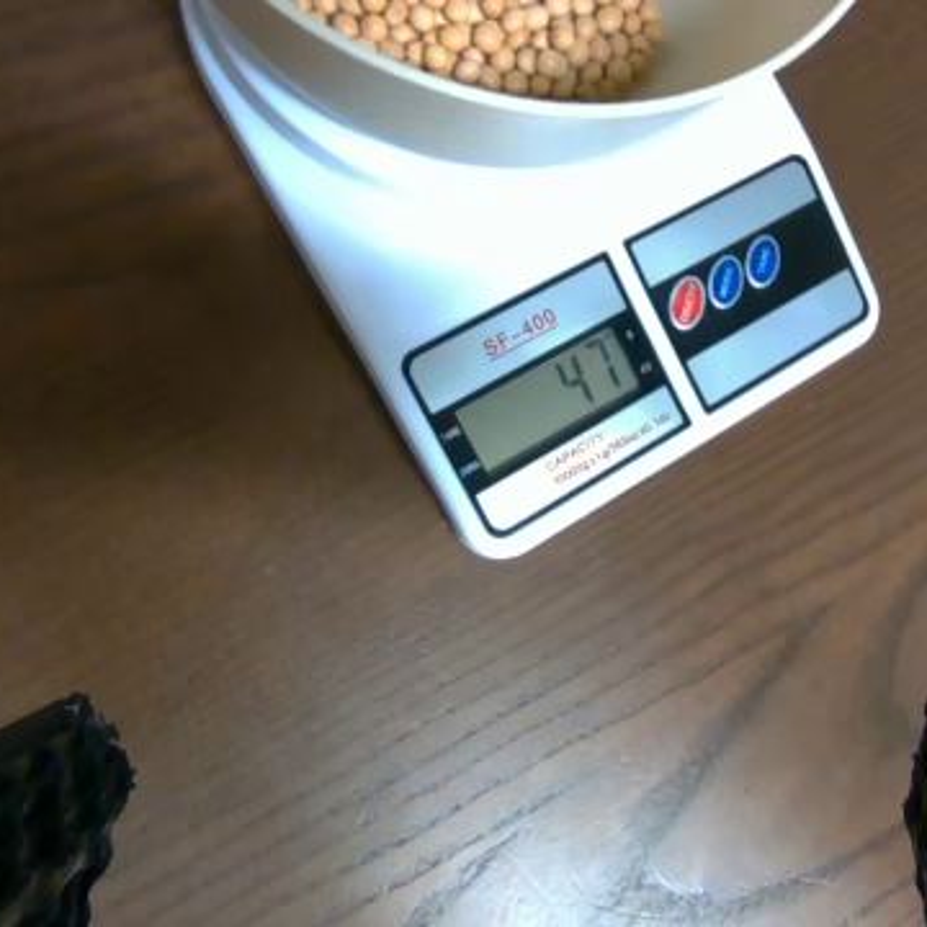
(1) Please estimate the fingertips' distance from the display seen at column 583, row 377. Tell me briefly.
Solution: 14.9 centimeters from the fingertips.
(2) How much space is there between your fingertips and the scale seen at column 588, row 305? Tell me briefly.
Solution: Estimated at 15.8 centimeters.
